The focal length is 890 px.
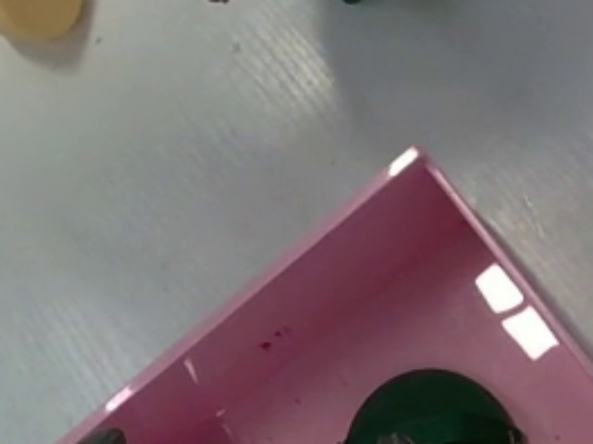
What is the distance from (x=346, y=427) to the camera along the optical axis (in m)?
0.299

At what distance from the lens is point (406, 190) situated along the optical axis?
9.57 inches

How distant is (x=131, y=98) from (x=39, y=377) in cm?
11.9

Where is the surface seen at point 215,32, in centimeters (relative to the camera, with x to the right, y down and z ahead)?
(-3.2, -7.3, 35.6)

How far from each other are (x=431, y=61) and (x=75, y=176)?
0.150 meters

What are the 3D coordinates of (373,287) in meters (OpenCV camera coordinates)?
(0.025, 0.022, 0.295)

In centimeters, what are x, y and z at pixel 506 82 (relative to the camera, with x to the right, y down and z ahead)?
(7.1, -4.7, 31.0)

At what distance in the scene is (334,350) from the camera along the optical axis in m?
0.307

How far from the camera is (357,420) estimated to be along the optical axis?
283mm

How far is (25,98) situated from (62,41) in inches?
1.11

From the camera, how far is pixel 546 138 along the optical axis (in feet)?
0.988

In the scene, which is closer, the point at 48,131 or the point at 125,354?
the point at 125,354

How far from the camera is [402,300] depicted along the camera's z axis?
0.301 meters

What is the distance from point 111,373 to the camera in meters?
0.343

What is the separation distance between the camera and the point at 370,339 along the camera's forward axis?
30.3cm

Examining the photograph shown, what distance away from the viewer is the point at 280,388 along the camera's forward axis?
1.019ft

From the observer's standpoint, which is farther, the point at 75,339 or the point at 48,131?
the point at 48,131

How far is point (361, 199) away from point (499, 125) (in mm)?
93

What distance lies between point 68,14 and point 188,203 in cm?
9.5

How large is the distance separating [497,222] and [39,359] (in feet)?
0.622
